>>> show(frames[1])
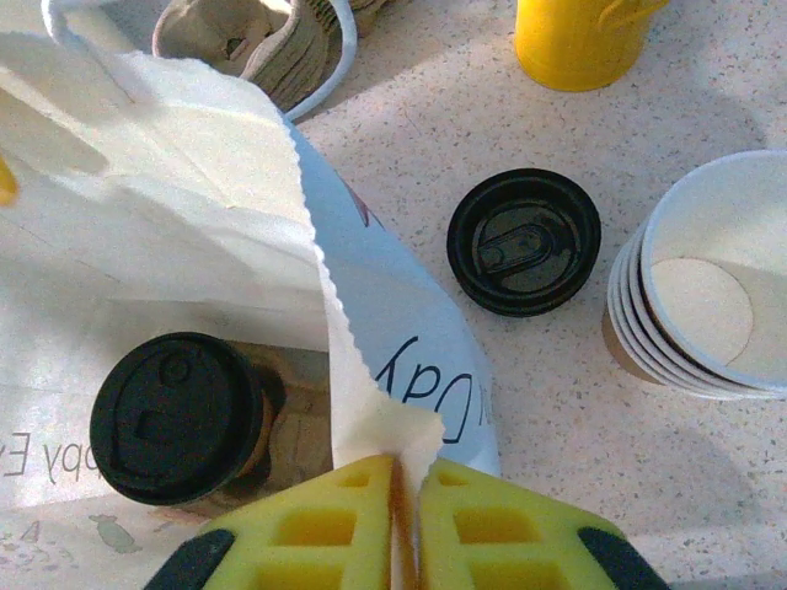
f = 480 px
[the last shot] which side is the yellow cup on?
right

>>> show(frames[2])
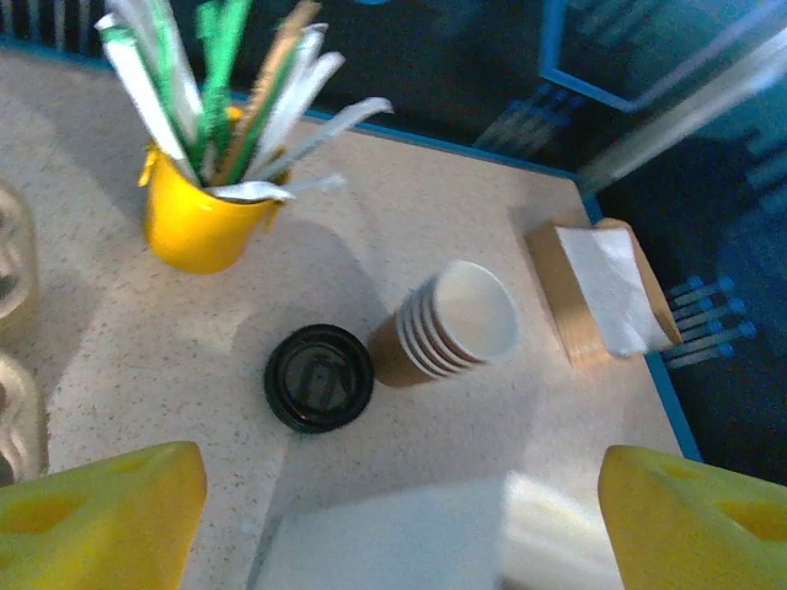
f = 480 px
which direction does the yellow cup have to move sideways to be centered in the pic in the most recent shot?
right

